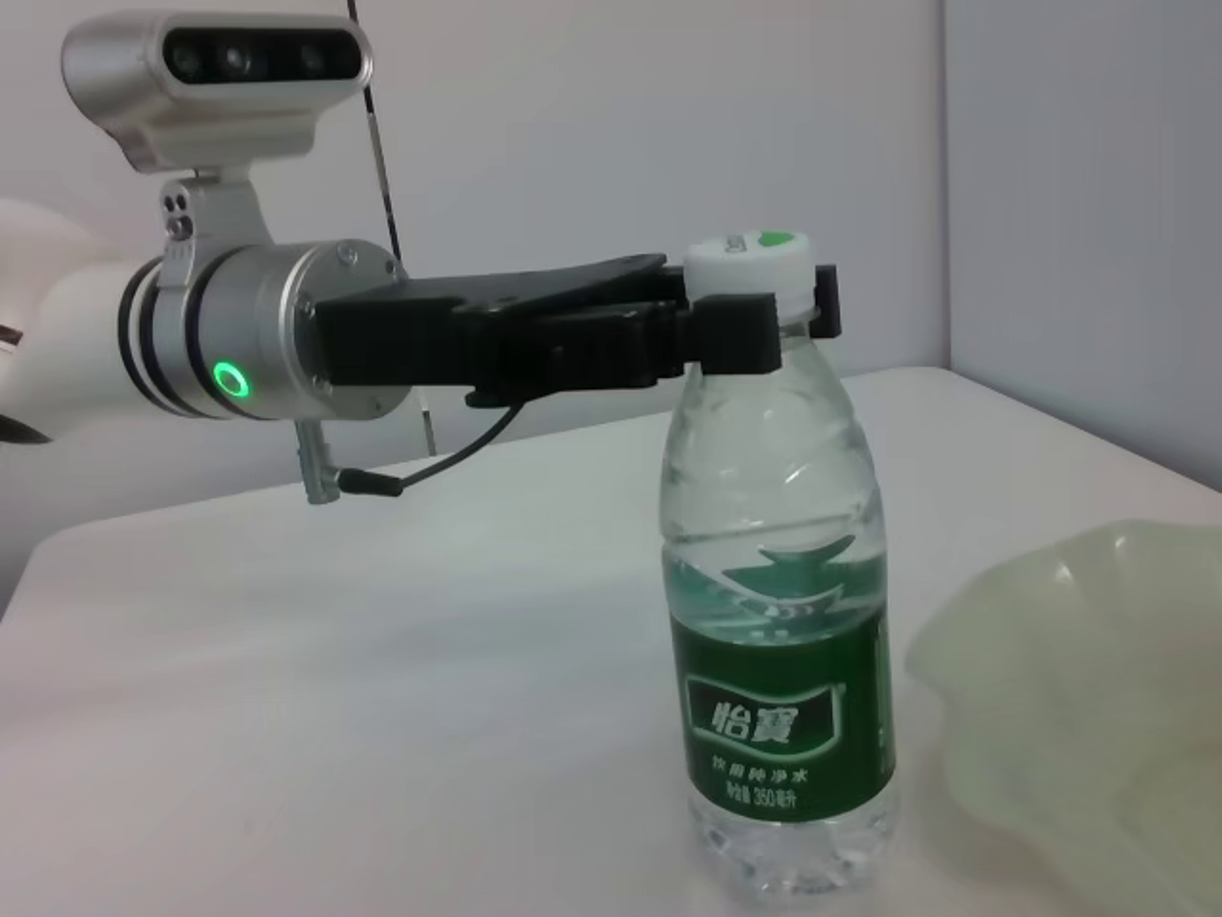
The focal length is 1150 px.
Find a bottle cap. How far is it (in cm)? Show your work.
Position in the image: (753, 262)
Opposite edges: (684, 277), (816, 277)
Size in pixels = 816 - 684 = 132 px
Real size ≈ 3.2 cm
Depth = focal length * real size / size in pixels = 1150 * 3.2 / 132 = 27.9 cm
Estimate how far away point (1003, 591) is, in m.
0.402
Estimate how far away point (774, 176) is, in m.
0.760
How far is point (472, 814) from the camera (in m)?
0.401
